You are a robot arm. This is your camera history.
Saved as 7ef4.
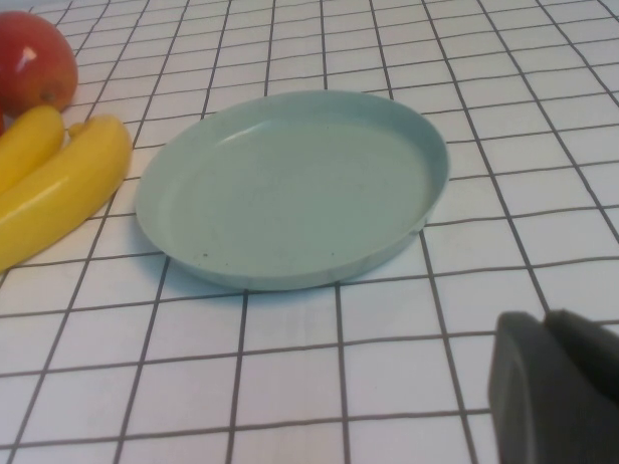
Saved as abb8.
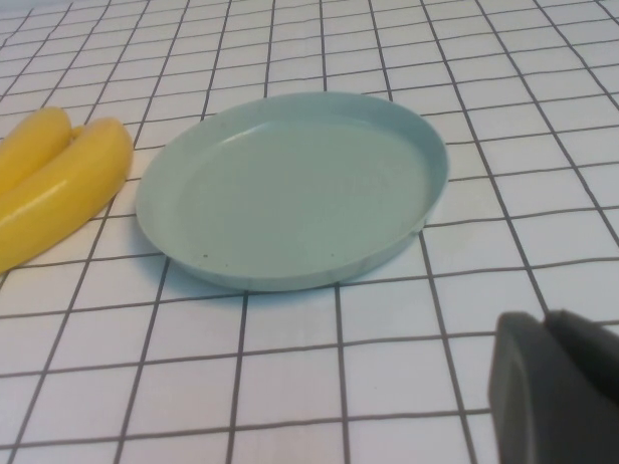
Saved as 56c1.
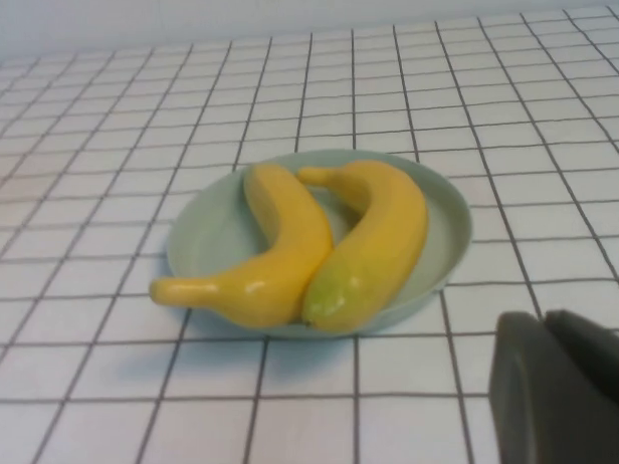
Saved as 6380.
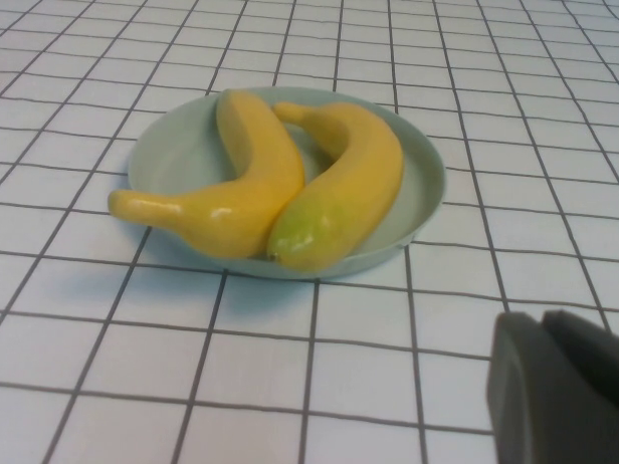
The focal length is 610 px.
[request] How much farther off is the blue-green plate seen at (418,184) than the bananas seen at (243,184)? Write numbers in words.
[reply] nine centimetres
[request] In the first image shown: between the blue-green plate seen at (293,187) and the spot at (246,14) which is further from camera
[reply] the spot at (246,14)
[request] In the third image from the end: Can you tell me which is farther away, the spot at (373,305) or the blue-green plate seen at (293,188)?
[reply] the blue-green plate seen at (293,188)
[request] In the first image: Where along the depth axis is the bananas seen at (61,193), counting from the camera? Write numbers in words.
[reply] thirty-eight centimetres
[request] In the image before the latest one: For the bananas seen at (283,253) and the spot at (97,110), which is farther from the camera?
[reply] the spot at (97,110)
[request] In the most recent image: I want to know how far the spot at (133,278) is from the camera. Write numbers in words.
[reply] thirty-three centimetres
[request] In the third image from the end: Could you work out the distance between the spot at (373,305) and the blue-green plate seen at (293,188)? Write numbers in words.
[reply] eleven centimetres
